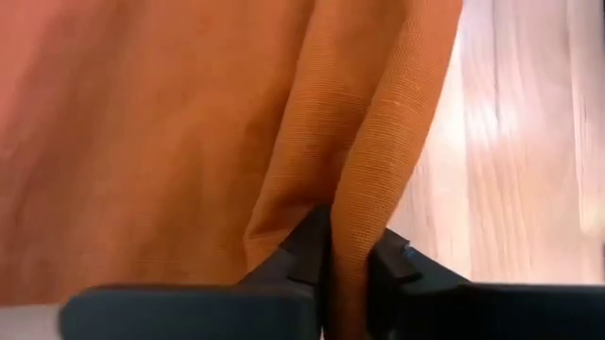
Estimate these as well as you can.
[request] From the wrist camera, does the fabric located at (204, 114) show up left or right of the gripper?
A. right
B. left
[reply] B
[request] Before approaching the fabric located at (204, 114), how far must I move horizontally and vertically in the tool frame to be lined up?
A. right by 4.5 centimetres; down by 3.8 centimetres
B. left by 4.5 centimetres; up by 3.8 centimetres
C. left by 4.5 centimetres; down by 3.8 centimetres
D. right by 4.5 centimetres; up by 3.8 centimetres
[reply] B
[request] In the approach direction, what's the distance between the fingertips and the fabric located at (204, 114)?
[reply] 1.1 centimetres
